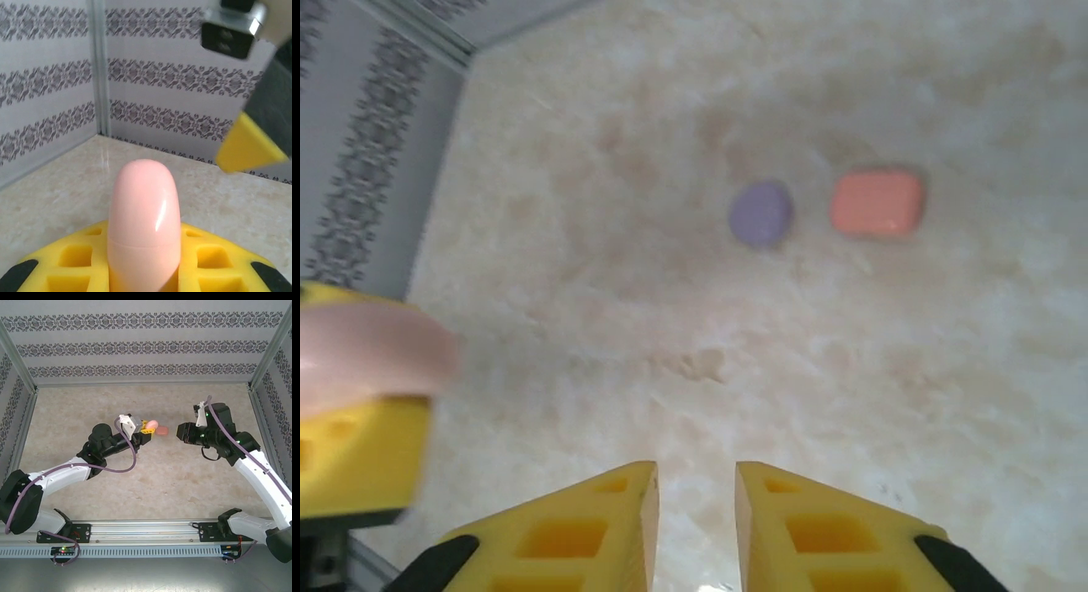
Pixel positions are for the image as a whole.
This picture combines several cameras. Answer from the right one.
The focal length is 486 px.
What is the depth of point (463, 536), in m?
0.064
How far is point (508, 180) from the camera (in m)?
0.611
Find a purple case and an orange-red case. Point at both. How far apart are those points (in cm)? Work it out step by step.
Purple case: pixel (760, 213), depth: about 37.1 cm
Orange-red case: pixel (876, 203), depth: about 32.3 cm
Offset across the image: about 7.0 cm
Depth offset = 37.1 - 32.3 = 4.8 cm
Straight-line distance = sqrt(offset across the image^2 + depth offset^2) = sqrt(7.0^2 + 4.8^2) = 8.5 cm
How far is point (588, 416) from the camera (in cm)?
44.4
